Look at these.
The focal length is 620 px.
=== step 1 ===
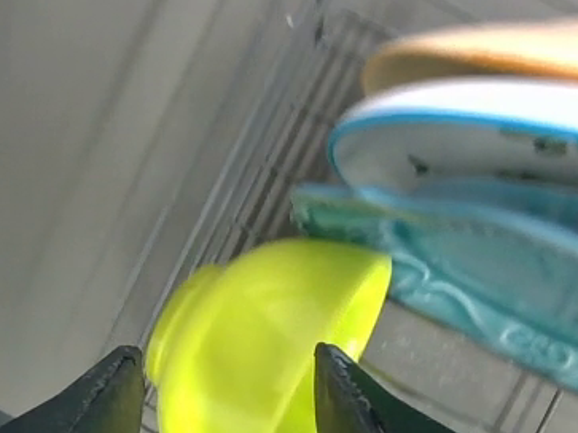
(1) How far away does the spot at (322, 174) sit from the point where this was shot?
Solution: About 301 mm.
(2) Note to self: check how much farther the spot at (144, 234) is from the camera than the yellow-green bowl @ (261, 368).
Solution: About 111 mm.
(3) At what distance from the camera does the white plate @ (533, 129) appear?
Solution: About 141 mm.
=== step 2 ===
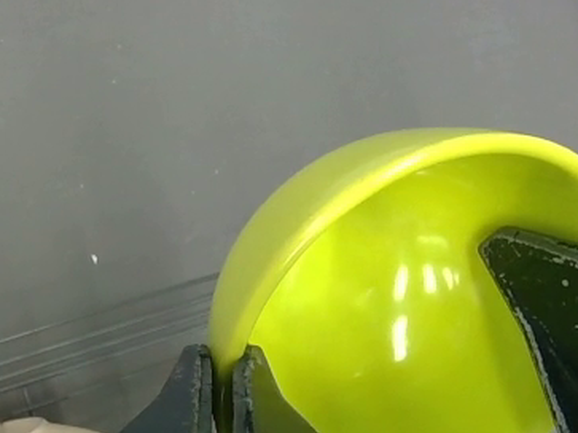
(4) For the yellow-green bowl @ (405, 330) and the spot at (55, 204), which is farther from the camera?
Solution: The spot at (55, 204).
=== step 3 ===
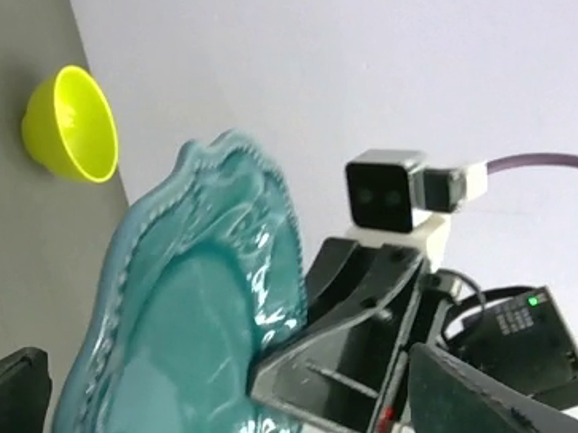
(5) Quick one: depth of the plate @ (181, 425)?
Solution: About 200 mm.
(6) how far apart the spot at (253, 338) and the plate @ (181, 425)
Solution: About 55 mm.
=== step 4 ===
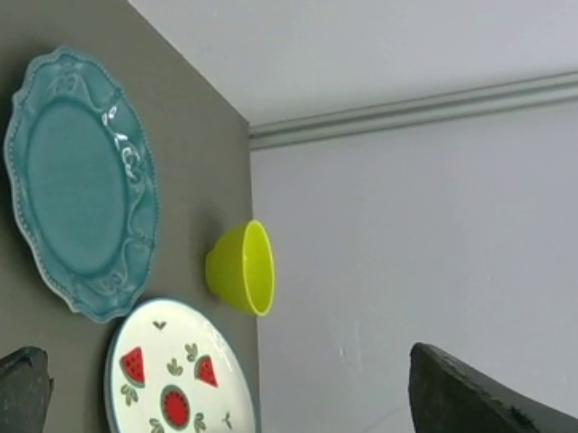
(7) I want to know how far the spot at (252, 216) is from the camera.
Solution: About 908 mm.
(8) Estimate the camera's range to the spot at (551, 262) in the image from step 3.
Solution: About 760 mm.
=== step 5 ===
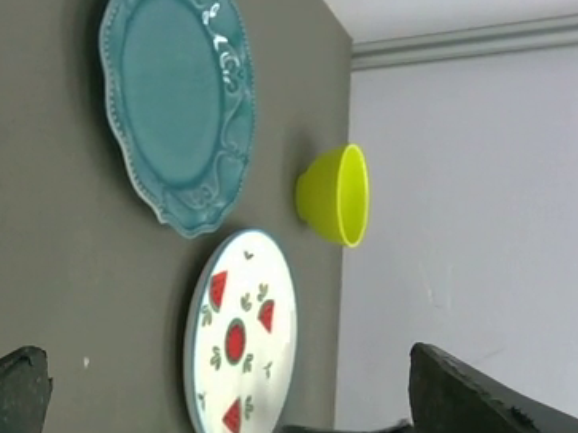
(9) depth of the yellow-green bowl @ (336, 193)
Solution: About 645 mm.
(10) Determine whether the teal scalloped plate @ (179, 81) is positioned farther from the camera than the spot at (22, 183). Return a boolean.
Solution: True
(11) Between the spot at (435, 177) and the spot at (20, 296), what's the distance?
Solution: About 645 mm.
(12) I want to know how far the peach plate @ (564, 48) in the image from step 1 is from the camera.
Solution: About 156 mm.
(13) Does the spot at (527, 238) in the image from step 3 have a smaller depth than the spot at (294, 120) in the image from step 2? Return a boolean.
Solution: False
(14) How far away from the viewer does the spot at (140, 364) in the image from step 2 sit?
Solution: About 407 mm.
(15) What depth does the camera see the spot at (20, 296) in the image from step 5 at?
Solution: About 320 mm.
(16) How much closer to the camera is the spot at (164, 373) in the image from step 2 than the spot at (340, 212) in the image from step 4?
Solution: 505 mm.
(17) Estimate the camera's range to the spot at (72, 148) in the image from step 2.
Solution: About 427 mm.
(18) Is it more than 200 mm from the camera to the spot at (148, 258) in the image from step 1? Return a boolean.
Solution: True
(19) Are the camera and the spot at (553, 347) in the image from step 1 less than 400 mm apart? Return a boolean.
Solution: True
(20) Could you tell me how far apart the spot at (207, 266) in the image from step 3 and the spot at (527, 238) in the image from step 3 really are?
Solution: About 633 mm.
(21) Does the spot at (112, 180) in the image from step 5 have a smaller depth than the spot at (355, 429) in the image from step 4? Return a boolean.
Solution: True
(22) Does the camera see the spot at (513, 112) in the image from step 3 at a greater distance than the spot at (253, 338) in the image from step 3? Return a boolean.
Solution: True
